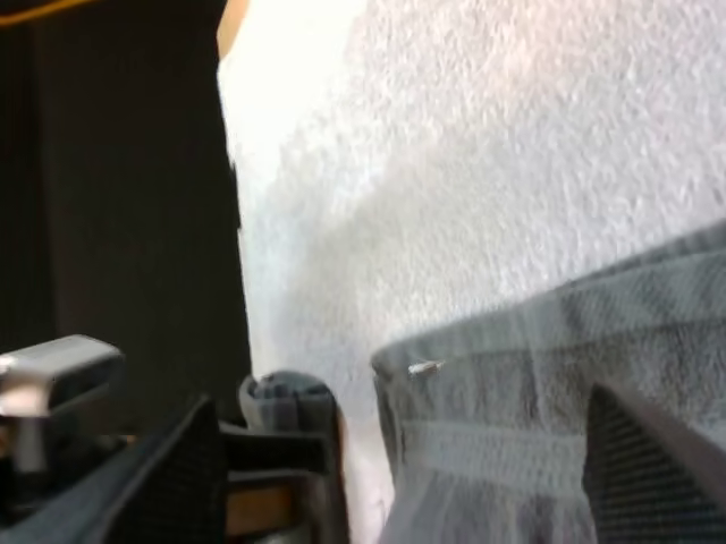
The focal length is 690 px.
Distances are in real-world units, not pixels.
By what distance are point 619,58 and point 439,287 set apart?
5.62 inches

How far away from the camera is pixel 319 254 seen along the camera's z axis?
0.49 meters

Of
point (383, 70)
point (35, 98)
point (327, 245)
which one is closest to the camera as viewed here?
point (383, 70)

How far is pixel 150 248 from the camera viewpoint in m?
1.15

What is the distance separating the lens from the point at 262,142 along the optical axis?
60.3 cm

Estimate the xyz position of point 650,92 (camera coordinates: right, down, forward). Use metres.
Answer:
(0.086, -0.059, 0.214)

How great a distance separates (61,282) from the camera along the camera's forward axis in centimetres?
110.0

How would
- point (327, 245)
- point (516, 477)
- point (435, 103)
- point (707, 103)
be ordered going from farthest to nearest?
1. point (327, 245)
2. point (435, 103)
3. point (516, 477)
4. point (707, 103)

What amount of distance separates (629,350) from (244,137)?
0.51m

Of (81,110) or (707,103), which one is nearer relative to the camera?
(707,103)

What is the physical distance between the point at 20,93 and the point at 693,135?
1091 millimetres

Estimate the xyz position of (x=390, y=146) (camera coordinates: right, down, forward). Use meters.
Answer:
(0.011, -0.075, 0.378)

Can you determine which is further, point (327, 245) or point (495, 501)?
point (327, 245)

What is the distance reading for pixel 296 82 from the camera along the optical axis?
0.51m

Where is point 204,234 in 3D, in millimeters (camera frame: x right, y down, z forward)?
(-283, -83, 1179)

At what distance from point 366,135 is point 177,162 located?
82.0 cm

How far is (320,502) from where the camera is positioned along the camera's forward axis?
18.07 inches

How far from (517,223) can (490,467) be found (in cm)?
10.8

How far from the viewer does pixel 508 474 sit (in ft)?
0.96

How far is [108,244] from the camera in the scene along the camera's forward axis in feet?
3.68

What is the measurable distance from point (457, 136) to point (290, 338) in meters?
0.29

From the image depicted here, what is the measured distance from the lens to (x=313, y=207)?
493 millimetres

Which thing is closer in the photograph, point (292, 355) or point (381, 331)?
point (381, 331)
